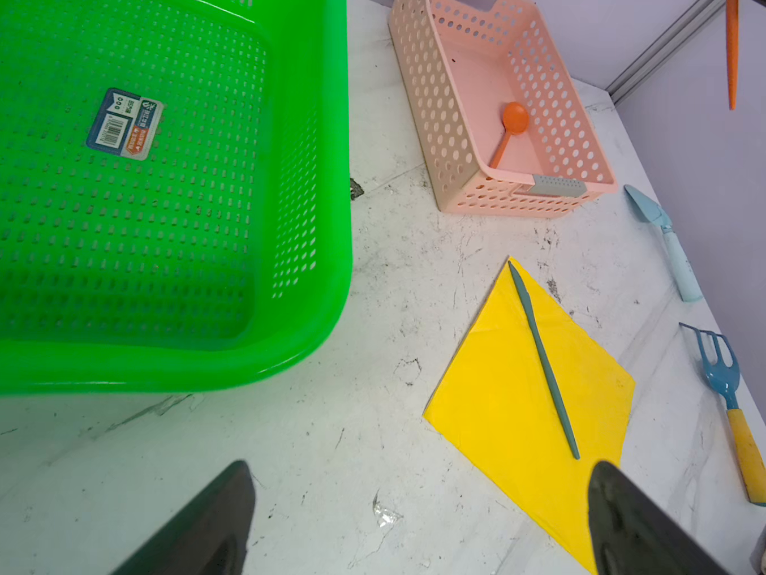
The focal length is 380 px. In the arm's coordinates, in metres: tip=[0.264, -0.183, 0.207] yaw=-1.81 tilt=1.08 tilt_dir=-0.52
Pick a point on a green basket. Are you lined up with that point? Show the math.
Green basket: pixel (90, 270)
Where the gripper would land if it went straight down: (280, 504)
Error right in the picture ≈ -0.135 m
Error up in the picture ≈ 0.115 m
Picture right, in the arm's axes = (cos(yaw), sin(yaw)) = (cos(-1.81), sin(-1.81)) = (-0.237, -0.972)
Picture up, in the arm's axes = (-sin(yaw), cos(yaw)) = (0.972, -0.237)
Move = error right × picture right + error up × picture up = -0.135 × (-0.237, -0.972) + 0.115 × (0.972, -0.237) = (0.144, 0.104) m
Target = tip + move = (0.264, -0.183) + (0.144, 0.104) = (0.408, -0.079) m
Length of the move = √(0.144² + 0.104²) = 0.178 m
Lined up (within 0.02 m)? 0.178 ≥ 0.02, so no
